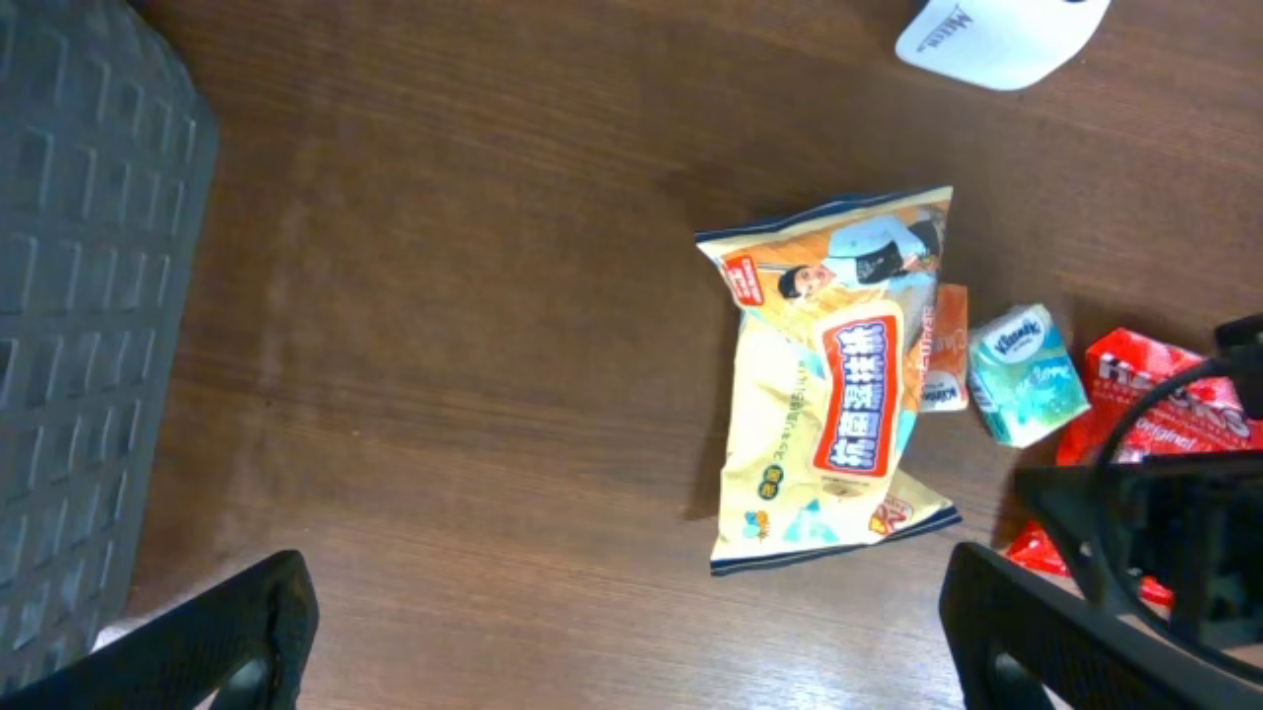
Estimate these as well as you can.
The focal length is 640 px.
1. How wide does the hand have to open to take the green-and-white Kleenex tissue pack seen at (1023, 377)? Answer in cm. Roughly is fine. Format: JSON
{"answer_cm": 6}
